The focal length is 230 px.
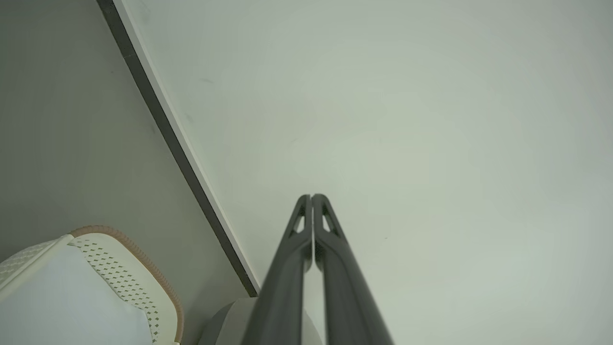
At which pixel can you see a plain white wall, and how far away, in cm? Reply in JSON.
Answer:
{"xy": [407, 120], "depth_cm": 61.3}

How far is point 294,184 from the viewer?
28.75 inches

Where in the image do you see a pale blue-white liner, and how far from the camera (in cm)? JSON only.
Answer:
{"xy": [62, 306], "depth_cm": 33.8}

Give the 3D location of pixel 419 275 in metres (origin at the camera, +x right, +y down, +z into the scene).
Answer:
(0.418, 0.346, 0.869)

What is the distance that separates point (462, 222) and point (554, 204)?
0.269m

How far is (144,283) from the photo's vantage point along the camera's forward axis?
431mm

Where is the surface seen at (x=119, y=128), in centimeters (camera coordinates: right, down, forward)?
(-45.4, -13.1, 54.8)

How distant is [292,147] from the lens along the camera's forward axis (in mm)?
673

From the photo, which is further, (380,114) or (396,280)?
(396,280)

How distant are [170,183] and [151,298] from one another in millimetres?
340

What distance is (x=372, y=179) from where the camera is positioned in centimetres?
70.1

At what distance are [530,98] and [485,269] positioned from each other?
0.593m

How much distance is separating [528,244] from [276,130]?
912 millimetres

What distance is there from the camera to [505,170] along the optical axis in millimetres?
652

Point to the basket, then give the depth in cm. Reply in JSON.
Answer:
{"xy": [120, 282], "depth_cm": 42.4}

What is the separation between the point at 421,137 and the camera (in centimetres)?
63.1

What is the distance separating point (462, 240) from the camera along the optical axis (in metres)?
0.777

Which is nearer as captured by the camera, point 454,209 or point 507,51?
point 507,51

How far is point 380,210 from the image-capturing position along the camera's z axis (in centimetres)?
75.0

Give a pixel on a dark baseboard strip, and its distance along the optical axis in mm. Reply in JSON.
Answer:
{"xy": [177, 148], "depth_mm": 694}

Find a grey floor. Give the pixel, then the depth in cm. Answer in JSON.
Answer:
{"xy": [62, 144], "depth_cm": 42.3}

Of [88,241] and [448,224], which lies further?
[448,224]
